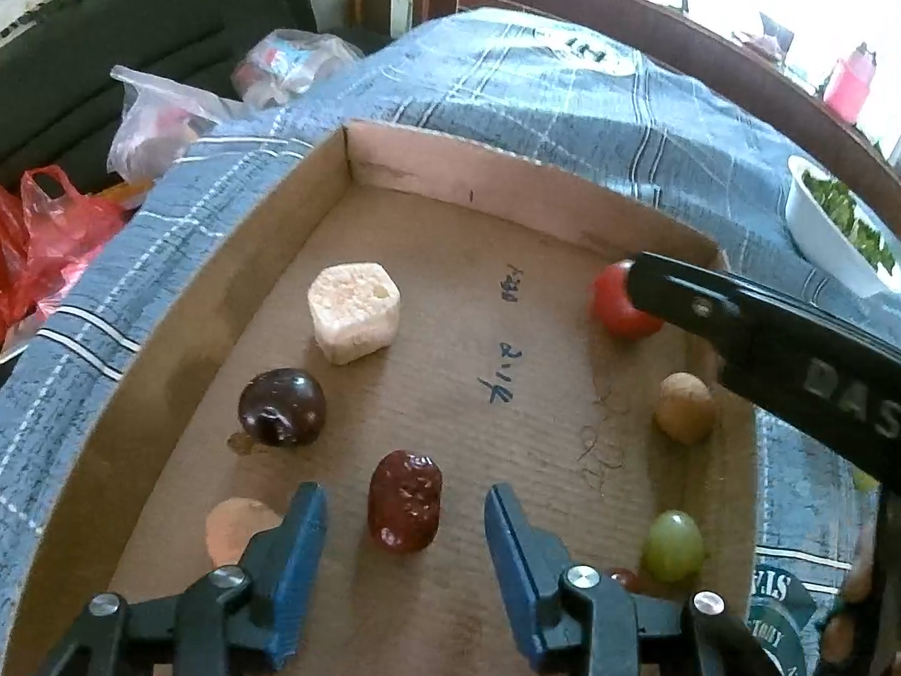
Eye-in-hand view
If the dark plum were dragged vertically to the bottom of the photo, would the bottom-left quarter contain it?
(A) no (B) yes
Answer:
(B) yes
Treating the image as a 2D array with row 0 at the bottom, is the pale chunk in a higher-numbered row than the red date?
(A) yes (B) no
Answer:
(A) yes
